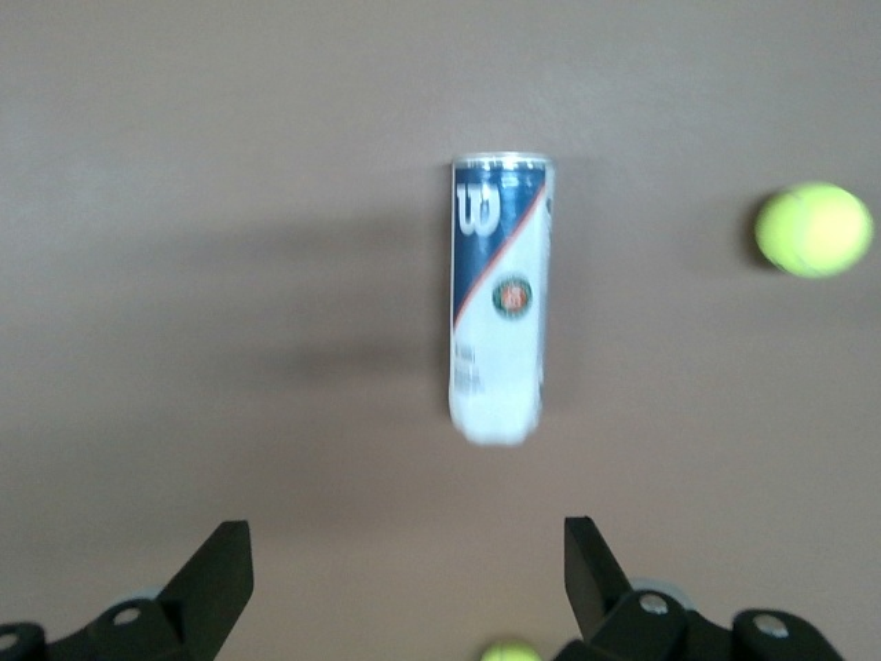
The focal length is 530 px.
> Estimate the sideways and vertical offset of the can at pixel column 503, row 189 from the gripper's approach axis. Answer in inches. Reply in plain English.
The sideways and vertical offset from the gripper's axis to the can at pixel column 503, row 189 is 2.0 inches to the right and 5.2 inches up.
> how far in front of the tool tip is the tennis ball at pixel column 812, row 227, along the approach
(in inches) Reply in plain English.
The fingertips would draw even with the tennis ball at pixel column 812, row 227 after a forward move of 8.5 inches.
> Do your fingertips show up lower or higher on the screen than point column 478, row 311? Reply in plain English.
In the picture, the fingertips appear lower than point column 478, row 311.
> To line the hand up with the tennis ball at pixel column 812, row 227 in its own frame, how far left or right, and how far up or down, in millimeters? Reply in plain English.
The alignment correction needed for the tennis ball at pixel column 812, row 227 in the gripper frame is 270 millimeters to the right and 108 millimeters up.
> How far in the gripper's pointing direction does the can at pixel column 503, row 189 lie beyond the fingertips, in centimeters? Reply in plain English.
The remaining forward travel before the fingers are even with the can at pixel column 503, row 189 is 20.5 centimeters.
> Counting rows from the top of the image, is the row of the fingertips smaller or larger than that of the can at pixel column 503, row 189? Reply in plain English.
The row number is larger for the fingertips.
